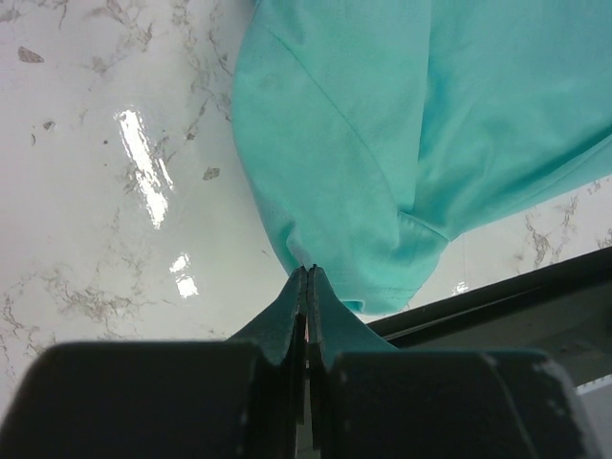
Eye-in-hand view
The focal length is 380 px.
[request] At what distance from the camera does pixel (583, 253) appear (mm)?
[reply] 322 millimeters
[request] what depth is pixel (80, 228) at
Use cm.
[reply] 21.7 centimeters
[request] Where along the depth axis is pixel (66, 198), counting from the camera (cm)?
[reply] 21.0 centimeters
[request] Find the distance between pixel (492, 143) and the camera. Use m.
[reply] 0.261 meters
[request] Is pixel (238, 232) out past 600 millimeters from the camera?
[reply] no
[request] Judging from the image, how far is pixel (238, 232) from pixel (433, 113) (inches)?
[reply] 5.8 inches
